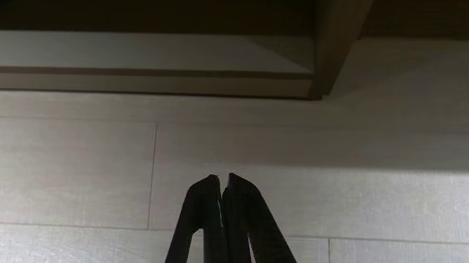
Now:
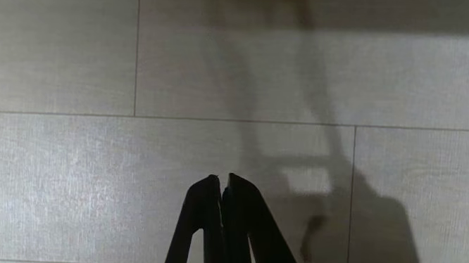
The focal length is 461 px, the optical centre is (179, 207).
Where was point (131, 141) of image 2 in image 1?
[143, 249]
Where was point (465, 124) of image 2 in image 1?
[418, 236]
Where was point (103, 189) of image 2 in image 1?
out of view
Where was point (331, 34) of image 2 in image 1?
[302, 169]
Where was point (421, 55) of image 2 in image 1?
[374, 184]
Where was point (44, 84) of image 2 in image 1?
[76, 204]
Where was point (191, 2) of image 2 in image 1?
[194, 146]
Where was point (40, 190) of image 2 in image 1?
out of view
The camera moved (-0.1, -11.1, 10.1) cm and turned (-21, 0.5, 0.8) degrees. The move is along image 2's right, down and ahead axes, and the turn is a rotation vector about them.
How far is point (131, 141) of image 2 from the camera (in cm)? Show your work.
In image 1: (143, 249)
Lens distortion: small
Corrected for the turn = (143, 249) rotated by (21, -0.5, -0.8) degrees = (137, 77)
Parallax in y = 77 - 141 = -64 px
Pixels from centre = 77 - 207 = -130 px
Depth = (focal length * move down - pixels from centre * move ahead) / parallax = (461 * (-11.1) - (-130) * 10.1) / (-64) = (-5117.1 - (-1313)) / (-64) = -3804.1 / (-64) = 59.4 cm
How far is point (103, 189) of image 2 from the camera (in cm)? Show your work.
In image 1: out of view, so can't triangulate
Estimated depth ~ 60.1 cm
